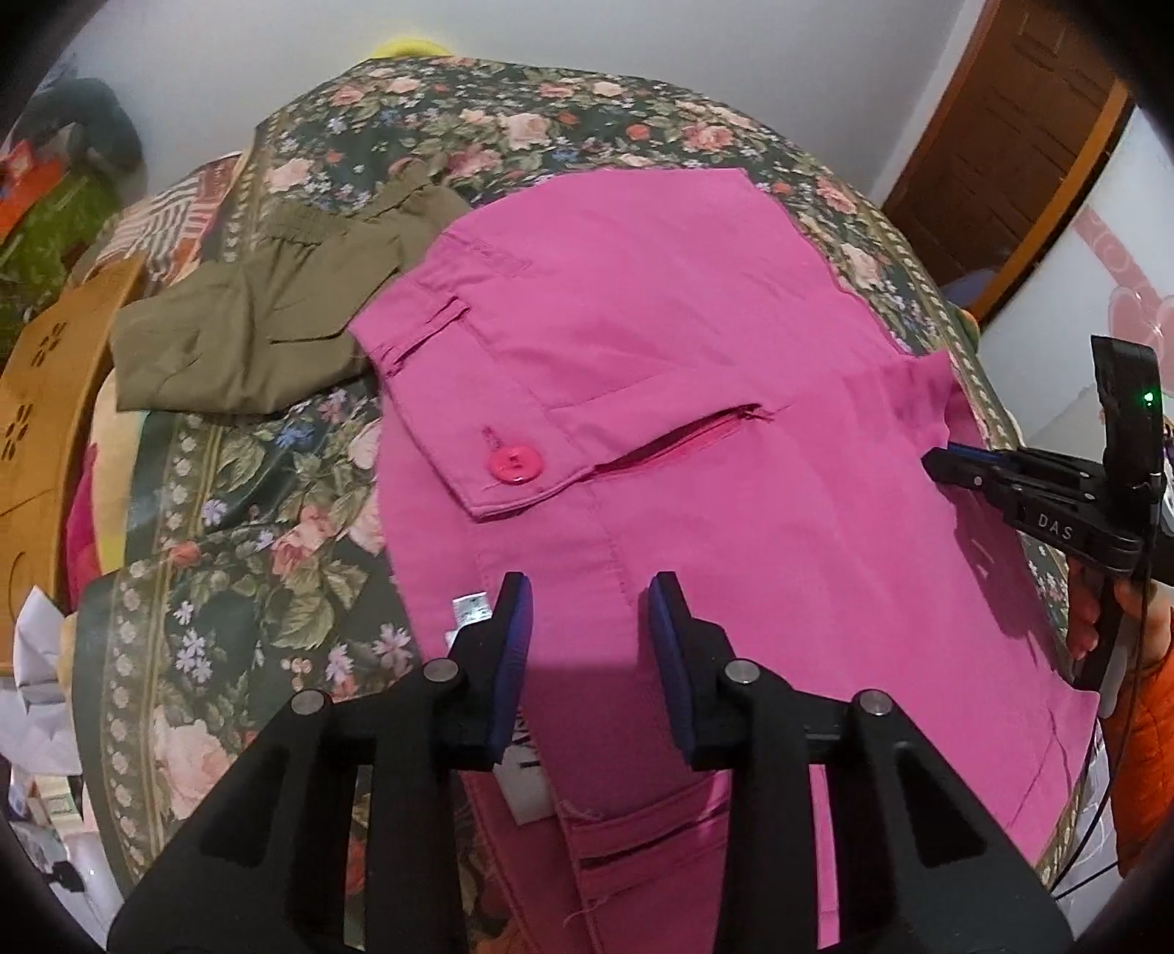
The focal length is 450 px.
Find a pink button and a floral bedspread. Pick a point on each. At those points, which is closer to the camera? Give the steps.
Pink button: pixel (514, 464), depth ~ 14.0 cm
Floral bedspread: pixel (243, 529), depth ~ 19.5 cm
Comparison: 14.0 < 19.5
Closer: pink button
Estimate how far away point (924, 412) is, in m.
0.202
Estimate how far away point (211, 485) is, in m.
0.202
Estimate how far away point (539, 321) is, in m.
0.183
